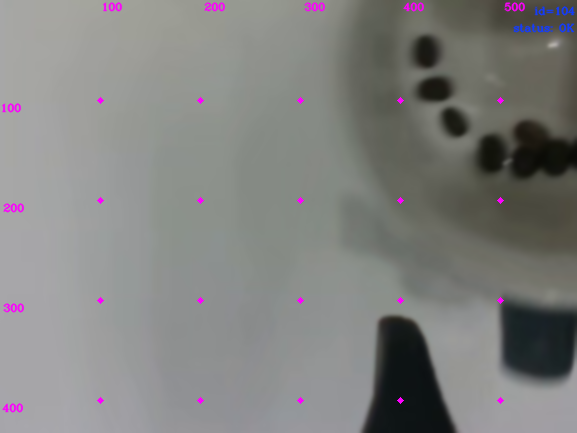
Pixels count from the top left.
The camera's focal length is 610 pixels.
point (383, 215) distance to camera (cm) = 22.7
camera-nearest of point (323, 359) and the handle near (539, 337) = handle near (539, 337)
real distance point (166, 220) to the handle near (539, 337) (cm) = 15.6
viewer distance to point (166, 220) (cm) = 26.4
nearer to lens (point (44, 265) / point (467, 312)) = point (467, 312)
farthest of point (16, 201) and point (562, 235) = point (16, 201)
